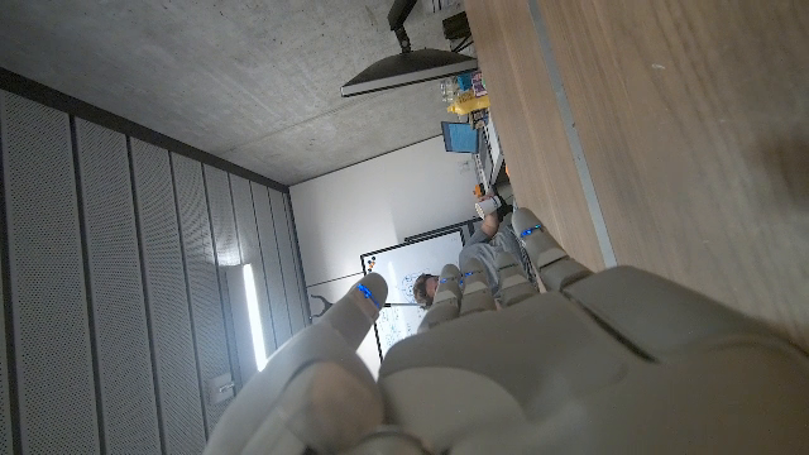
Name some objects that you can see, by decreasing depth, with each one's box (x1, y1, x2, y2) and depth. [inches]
- whiteboard: [360, 229, 463, 356], 80.8 in
- tube light: [243, 264, 267, 372], 68.2 in
- white cup: [475, 197, 502, 219], 56.1 in
- yellow object: [447, 91, 490, 115], 49.1 in
- black computer monitor: [341, 49, 478, 97], 31.0 in

